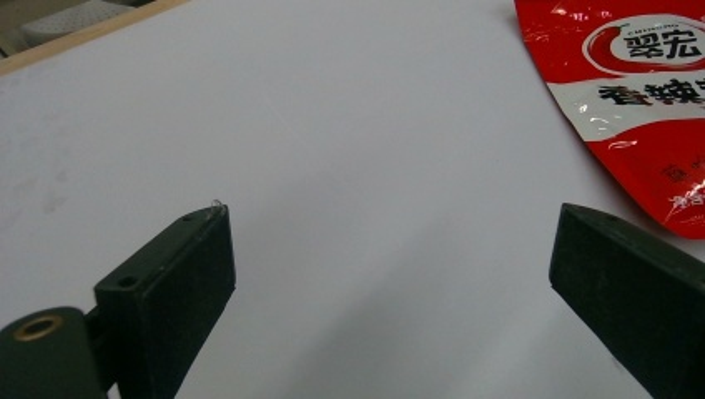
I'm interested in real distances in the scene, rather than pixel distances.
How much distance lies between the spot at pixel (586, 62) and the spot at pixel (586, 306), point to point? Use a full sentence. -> The segment joining the spot at pixel (586, 62) and the spot at pixel (586, 306) has a length of 21.8 cm.
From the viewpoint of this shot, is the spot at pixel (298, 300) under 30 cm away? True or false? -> True
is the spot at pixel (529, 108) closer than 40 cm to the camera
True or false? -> True
